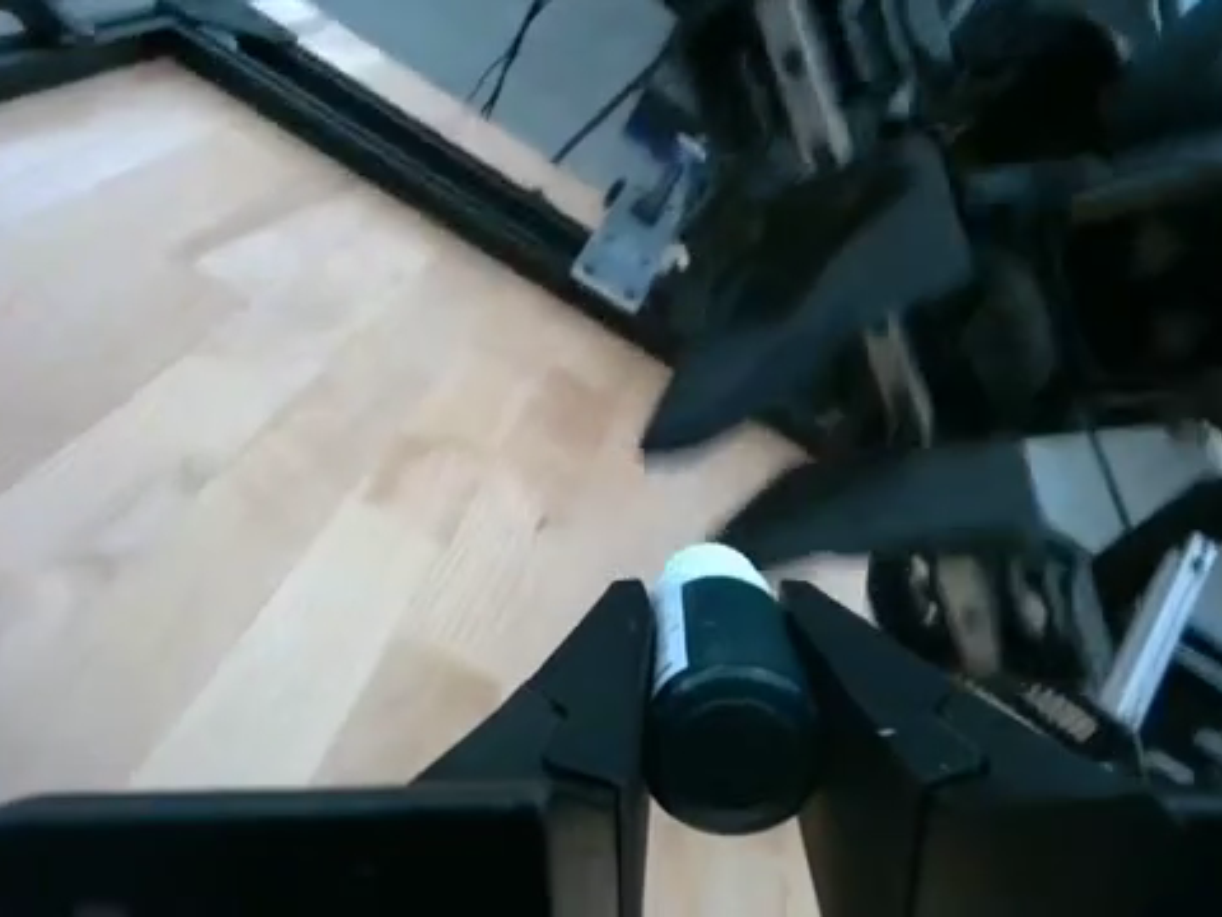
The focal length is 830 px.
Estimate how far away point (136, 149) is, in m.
0.429
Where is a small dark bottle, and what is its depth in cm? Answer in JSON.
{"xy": [734, 711], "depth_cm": 7.8}
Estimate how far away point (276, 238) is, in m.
0.438
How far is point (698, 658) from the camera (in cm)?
8.2
